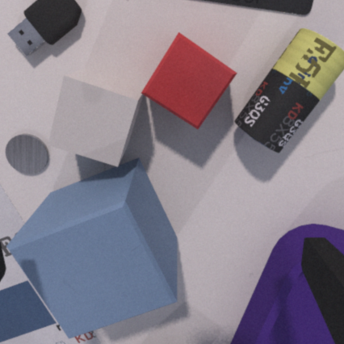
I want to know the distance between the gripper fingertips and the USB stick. Roughly 10.9 cm.
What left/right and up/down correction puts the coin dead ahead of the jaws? 6.9 cm left, then 1.2 cm up.
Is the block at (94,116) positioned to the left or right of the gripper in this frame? Left.
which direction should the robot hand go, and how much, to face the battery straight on 5.6 cm right, then 4.8 cm up.
